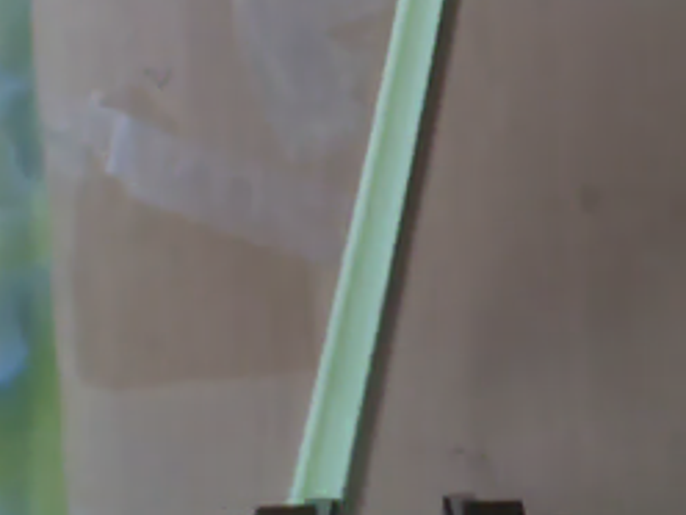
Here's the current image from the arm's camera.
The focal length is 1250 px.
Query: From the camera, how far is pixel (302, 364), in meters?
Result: That's 0.310 meters.
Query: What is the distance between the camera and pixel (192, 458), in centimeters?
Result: Looks like 31.5 centimeters.
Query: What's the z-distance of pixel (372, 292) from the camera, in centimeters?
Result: That's 30.7 centimeters.
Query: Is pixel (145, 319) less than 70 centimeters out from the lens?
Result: Yes
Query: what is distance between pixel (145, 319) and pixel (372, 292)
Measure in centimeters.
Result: approx 5.7 centimeters
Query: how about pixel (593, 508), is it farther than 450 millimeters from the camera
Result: No
